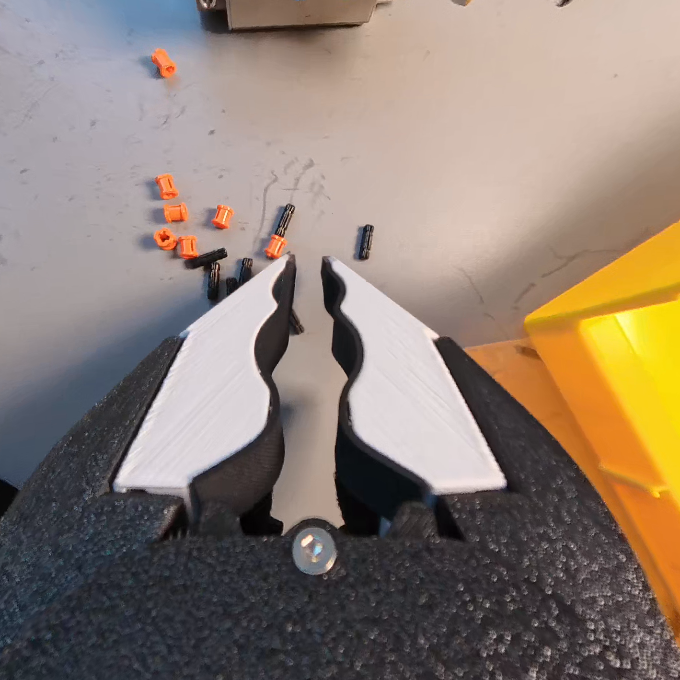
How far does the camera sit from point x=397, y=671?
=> 4.6 cm.
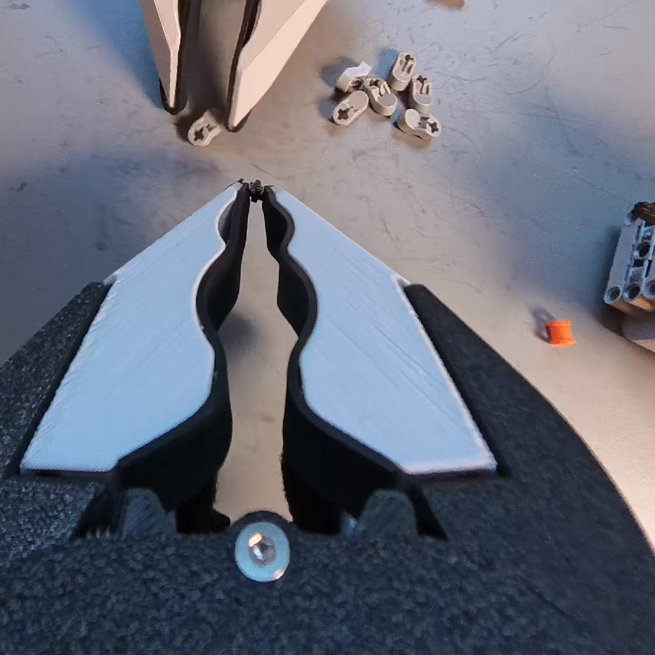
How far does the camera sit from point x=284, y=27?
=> 13.0 cm.
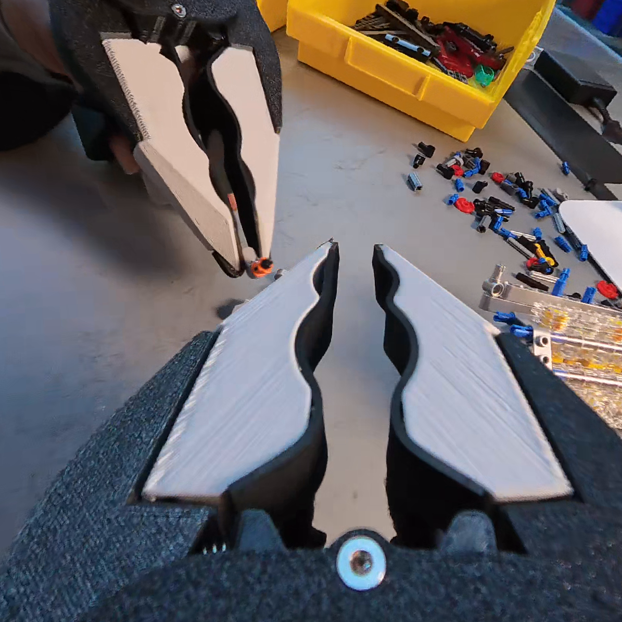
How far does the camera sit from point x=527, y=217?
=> 33.5 cm.
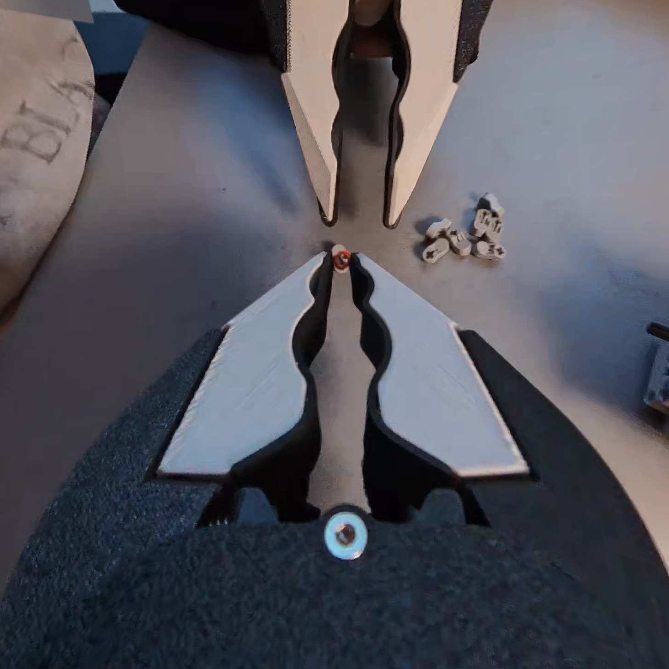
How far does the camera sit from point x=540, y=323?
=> 18.1 cm.
